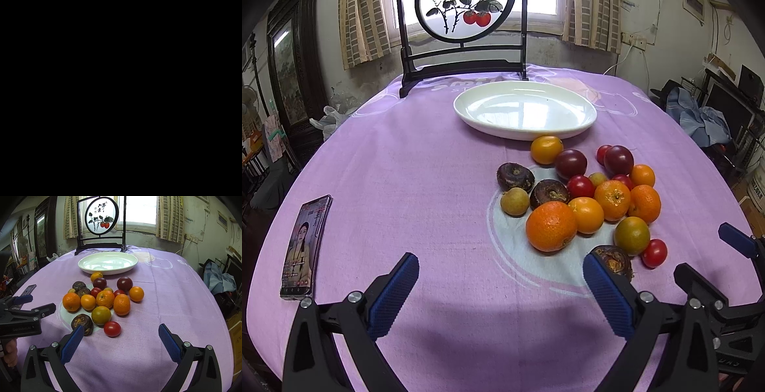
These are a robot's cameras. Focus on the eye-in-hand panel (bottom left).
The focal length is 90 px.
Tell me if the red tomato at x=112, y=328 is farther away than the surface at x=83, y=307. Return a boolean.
False
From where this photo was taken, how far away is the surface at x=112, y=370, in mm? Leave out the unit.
117
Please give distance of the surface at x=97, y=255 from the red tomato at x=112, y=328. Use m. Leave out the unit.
0.423
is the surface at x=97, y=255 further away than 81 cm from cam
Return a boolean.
False
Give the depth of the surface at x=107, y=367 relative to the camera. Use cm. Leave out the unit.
12.1
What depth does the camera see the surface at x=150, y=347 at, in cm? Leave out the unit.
14.6
